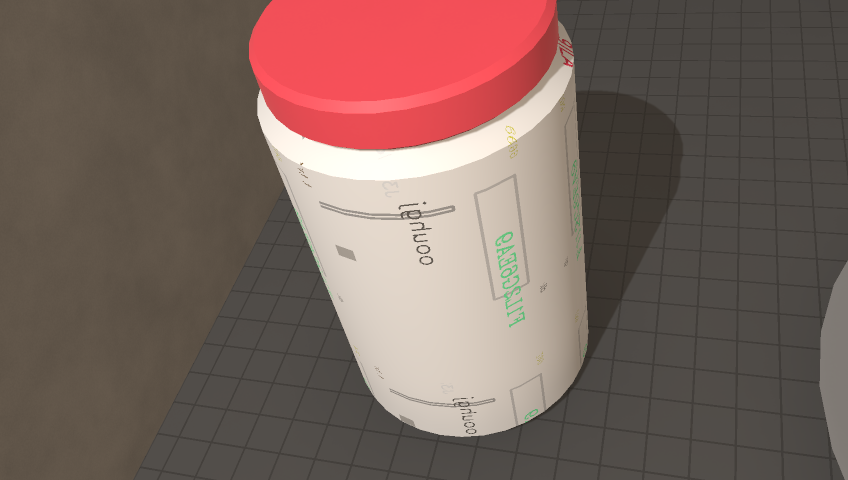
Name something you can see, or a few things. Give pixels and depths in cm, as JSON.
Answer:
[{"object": "jar", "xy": [436, 195], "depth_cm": 20.5}]

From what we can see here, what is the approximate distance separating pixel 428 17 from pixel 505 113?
0.033 m

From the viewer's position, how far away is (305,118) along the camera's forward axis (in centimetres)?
20.1

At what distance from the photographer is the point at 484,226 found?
0.711 feet

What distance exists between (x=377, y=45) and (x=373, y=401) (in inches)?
6.09

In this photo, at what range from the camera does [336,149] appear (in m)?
0.205

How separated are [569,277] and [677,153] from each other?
0.146m

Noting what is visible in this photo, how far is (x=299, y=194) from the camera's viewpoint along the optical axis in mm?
225

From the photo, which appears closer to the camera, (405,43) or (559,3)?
(405,43)

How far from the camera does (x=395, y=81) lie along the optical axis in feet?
0.637

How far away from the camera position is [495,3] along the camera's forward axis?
210mm

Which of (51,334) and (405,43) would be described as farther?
(51,334)

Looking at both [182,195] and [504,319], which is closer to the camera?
[504,319]

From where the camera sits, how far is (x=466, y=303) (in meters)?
0.236

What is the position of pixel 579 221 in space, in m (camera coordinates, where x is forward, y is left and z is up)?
(0.256, -0.049, 0.006)

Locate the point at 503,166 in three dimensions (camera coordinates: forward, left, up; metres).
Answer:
(0.206, -0.020, 0.018)

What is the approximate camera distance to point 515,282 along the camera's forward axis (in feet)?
0.779

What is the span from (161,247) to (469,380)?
0.276 metres
